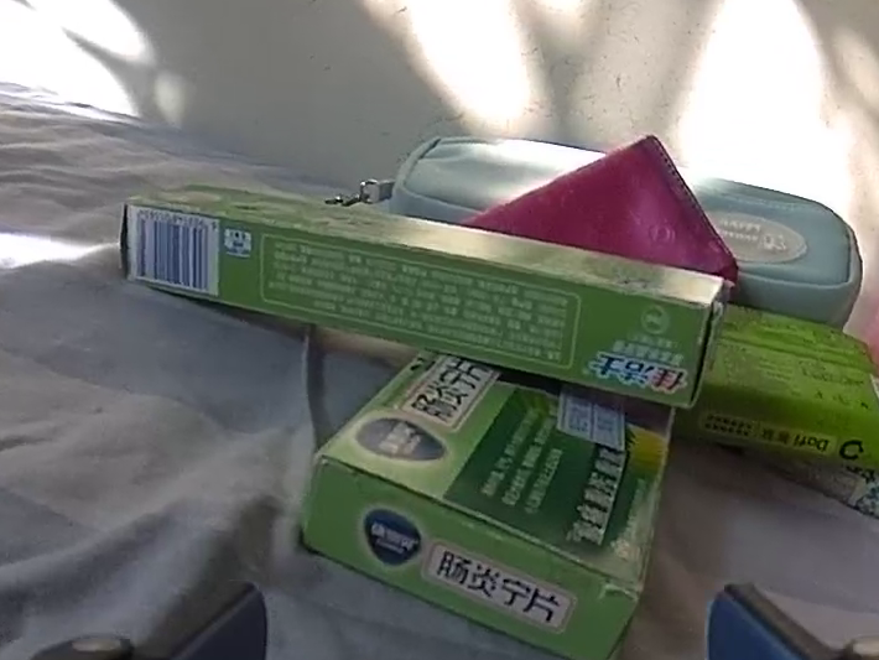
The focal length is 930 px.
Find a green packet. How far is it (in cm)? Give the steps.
Location: (503, 497)
Opposite edges: (315, 458), (650, 543)
Apparent size = √((650 - 315)² + (543 - 458)²) = 346 px
Actual size ≈ 8.1 cm
Depth = focal length · actual size / apparent size = 930 · 8.1 / 346 = 21.8 cm
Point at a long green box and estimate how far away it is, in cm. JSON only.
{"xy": [503, 301], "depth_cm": 26.4}
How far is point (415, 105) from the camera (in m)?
0.509
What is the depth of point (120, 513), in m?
0.200
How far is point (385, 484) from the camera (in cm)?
20.5
